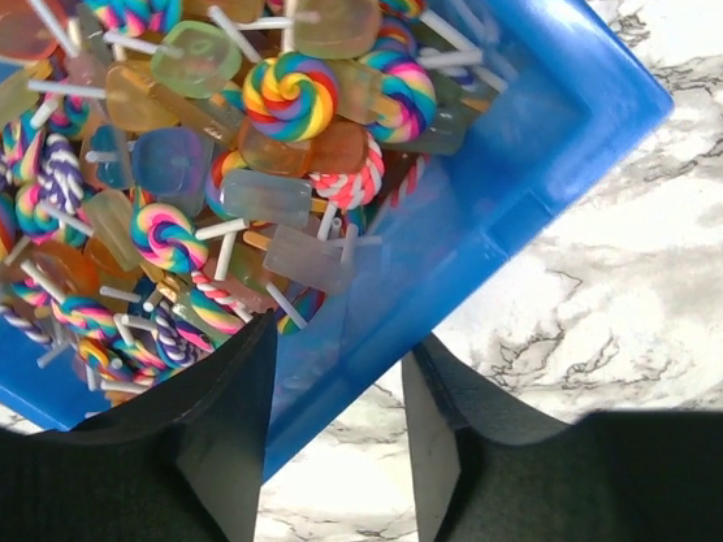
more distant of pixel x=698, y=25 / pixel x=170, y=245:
Pixel x=698, y=25.
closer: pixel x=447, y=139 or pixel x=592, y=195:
Pixel x=447, y=139.
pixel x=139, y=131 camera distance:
6 inches.
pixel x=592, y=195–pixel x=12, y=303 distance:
9 inches.
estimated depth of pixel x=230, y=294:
6 inches.
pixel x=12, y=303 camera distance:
7 inches.
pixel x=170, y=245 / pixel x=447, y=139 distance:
3 inches.
